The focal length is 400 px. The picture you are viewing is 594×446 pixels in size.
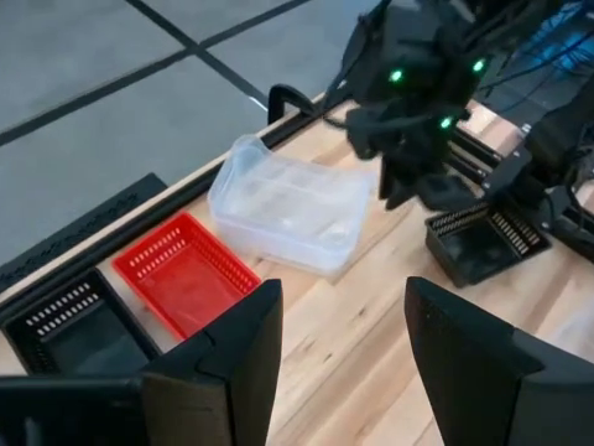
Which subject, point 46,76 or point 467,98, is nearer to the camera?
point 467,98

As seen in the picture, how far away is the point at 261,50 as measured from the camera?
7.304 ft

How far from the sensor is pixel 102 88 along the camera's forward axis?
198.6cm

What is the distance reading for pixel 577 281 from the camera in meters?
0.592

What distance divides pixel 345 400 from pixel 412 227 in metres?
0.283

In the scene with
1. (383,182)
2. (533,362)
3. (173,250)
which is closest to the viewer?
(533,362)

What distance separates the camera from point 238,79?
6.806 ft

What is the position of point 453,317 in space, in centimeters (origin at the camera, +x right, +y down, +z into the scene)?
(3.1, 1.9, 7.8)

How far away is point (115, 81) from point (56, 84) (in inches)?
10.96

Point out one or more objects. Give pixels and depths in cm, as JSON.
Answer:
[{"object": "black basket", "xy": [69, 325], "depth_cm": 50.4}]

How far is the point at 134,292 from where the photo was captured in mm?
539

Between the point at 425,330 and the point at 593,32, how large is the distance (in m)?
2.892

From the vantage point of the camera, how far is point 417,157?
39.8cm

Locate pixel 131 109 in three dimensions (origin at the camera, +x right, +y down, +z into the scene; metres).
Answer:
(-0.783, -0.537, 1.920)

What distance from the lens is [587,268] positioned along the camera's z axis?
60.8 centimetres

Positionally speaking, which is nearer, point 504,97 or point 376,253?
point 376,253

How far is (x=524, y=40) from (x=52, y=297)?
548 millimetres

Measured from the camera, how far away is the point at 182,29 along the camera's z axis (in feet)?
7.523
